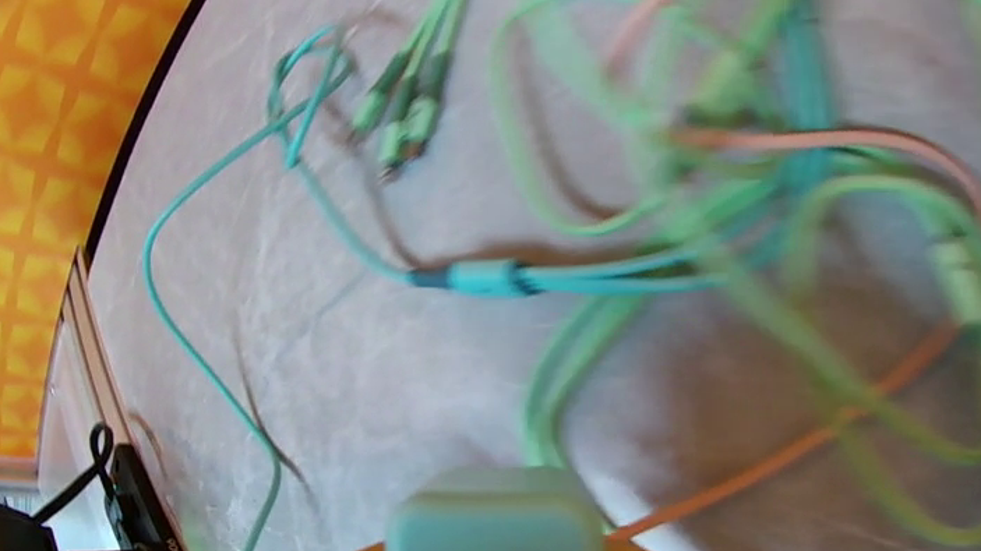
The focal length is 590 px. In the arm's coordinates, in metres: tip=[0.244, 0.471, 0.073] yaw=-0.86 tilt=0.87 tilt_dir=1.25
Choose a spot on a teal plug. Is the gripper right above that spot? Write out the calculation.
Teal plug: pixel (491, 548)
Going straight down, the gripper lands at: (631, 491)
Error right in the picture ~ 0.015 m, ignoring height (the point only appears left of the landing spot because of the viewpoint)
Error up in the picture ~ 0.008 m, ignoring height (the point only appears below the landing spot because of the viewpoint)
Picture right, in the arm's axes = (cos(yaw), sin(yaw)) = (cos(-0.86), sin(-0.86)) = (0.652, -0.758)
Picture up, in the arm's axes = (-sin(yaw), cos(yaw)) = (0.758, 0.652)
Move = error right * picture right + error up * picture up = 0.015 * (0.652, -0.758) + 0.008 * (0.758, 0.652) = (0.016, -0.006) m
New position = tip + move = (0.244, 0.471) + (0.016, -0.006) = (0.260, 0.465) m
Length of the move = sqrt(0.016**2 + (-0.006)**2) = 0.017 m
Lined up (within 0.02 m)? 0.017 < 0.02, so yes
